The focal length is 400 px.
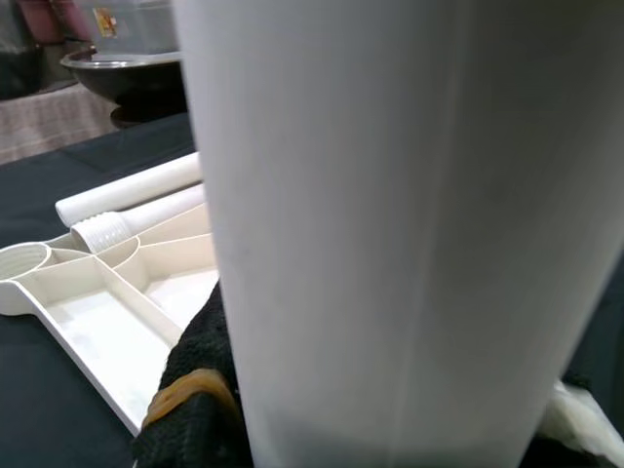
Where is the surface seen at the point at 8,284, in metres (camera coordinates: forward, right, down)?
(0.295, -0.229, 0.044)

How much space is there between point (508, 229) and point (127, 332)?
28.0 centimetres

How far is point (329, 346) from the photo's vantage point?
58mm

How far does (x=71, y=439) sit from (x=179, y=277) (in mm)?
136

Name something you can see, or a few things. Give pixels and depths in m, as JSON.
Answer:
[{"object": "container", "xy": [115, 21], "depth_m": 0.840}]

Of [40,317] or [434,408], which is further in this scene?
[40,317]

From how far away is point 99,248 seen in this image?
0.327 metres

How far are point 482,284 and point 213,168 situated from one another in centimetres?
4.0

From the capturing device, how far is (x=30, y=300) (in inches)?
11.32

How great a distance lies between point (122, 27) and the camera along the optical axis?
83.6 centimetres

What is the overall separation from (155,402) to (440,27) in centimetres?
7.1

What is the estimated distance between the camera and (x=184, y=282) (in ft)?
1.080

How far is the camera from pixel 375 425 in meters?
0.064

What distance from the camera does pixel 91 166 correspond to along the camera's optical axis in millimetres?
570

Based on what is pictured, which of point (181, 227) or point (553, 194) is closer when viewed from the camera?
point (553, 194)

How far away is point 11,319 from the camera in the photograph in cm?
30.9

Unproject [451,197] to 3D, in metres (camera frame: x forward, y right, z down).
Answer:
(0.047, 0.017, -0.003)

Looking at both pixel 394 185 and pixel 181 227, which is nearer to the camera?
pixel 394 185
